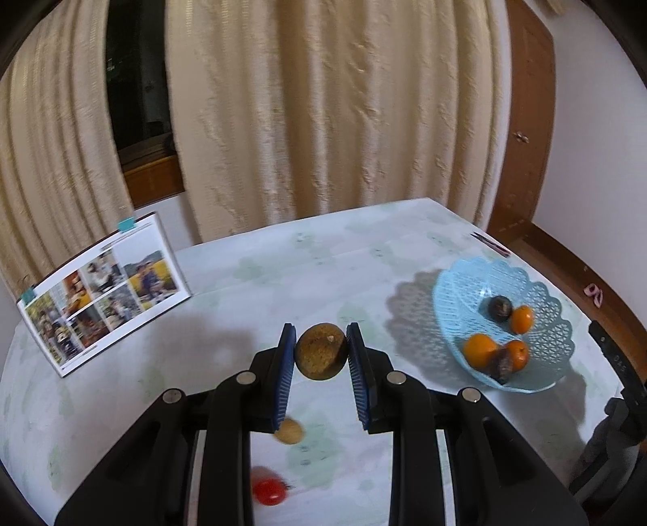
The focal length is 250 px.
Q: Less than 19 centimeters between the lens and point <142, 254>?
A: no
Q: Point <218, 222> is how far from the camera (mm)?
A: 648 millimeters
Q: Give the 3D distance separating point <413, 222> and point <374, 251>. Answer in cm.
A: 14.7 centimeters
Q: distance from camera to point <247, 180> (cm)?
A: 58.8 centimeters
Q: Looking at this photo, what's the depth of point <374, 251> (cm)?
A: 42.7 centimeters
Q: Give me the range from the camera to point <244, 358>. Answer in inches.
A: 10.6 inches
